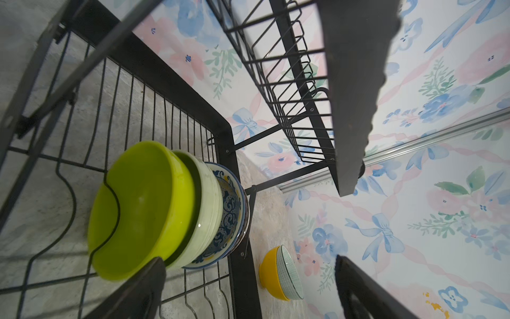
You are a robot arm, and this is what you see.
(1) The yellow bowl @ <271, 273> on the left side of the tool? Answer yes or no.
Solution: No
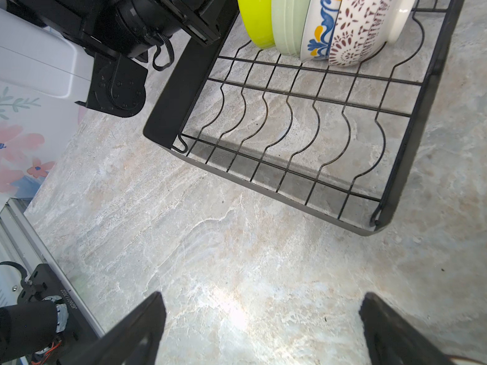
(2) The pale green bowl @ <286, 28> on the left side of the tool? Answer yes or no.
Solution: No
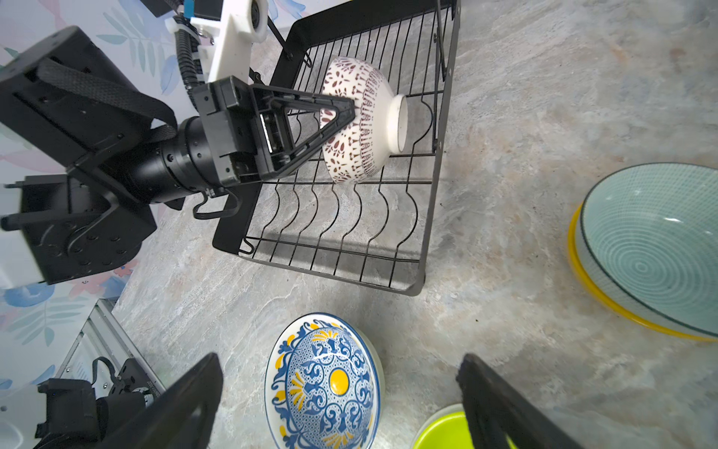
(3) The blue-and-yellow bowl @ <330, 384> on the left side of the tool? Answer yes or no.
Solution: Yes
